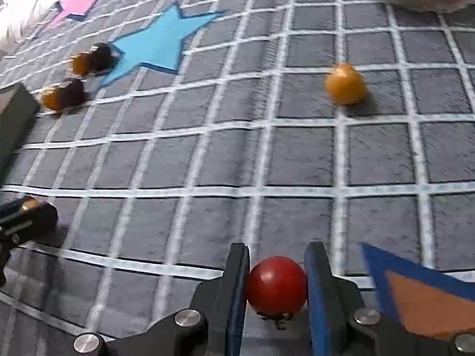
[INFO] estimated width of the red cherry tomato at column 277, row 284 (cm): 2.1
